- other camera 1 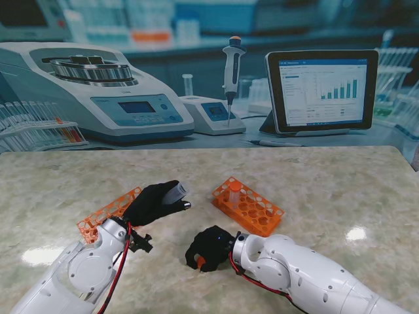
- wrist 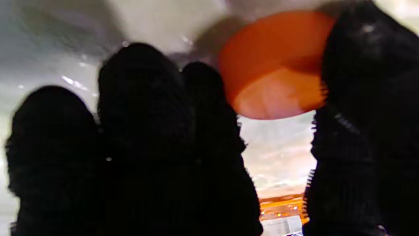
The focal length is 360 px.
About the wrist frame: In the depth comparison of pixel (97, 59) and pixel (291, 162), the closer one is pixel (97, 59).
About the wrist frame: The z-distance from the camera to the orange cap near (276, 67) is 4 in.
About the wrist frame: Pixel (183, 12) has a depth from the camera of 3 in.
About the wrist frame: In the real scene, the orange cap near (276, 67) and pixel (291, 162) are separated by 5 in, point to point.
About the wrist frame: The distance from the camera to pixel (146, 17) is 3 in.
